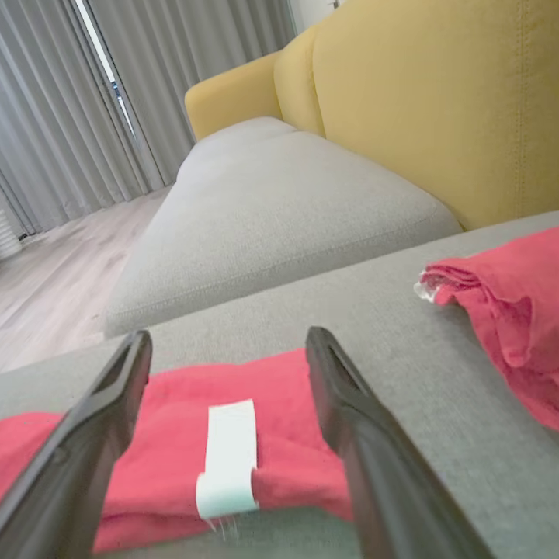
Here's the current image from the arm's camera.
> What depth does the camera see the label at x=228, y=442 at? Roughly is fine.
Approximately 18 centimetres.
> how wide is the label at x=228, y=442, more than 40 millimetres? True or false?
False
